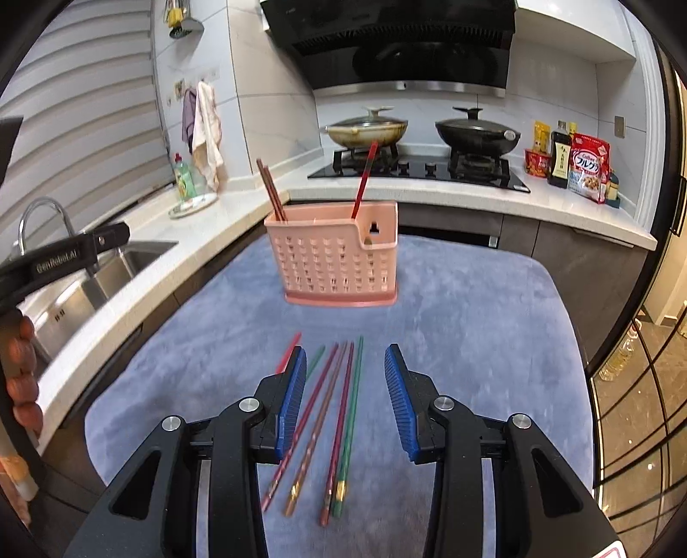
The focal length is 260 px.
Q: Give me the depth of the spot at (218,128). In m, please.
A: 0.757 m.
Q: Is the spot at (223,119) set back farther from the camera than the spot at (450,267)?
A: Yep.
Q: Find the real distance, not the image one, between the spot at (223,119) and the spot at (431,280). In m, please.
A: 0.871 m.
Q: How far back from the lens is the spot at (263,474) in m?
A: 0.222 m.
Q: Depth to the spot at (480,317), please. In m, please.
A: 0.370 m.
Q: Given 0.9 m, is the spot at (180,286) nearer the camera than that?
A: Yep.
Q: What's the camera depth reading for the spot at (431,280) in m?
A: 0.453 m.
